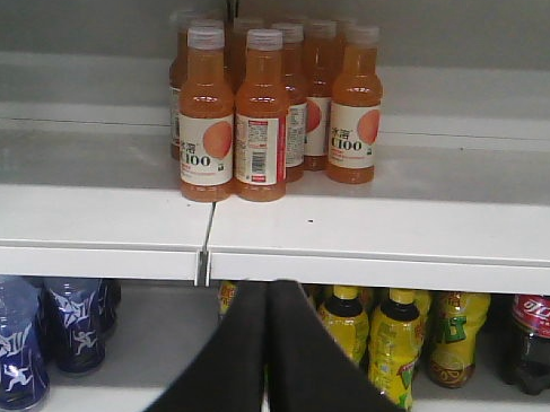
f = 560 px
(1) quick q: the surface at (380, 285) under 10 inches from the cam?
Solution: No
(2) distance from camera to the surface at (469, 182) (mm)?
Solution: Its depth is about 759 millimeters.
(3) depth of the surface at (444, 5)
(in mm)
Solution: 791 millimeters from the camera.
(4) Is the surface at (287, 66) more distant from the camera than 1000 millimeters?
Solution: No
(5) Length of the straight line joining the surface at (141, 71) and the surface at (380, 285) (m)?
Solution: Estimated: 0.49 meters.
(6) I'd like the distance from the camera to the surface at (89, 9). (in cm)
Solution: Approximately 79 centimeters.
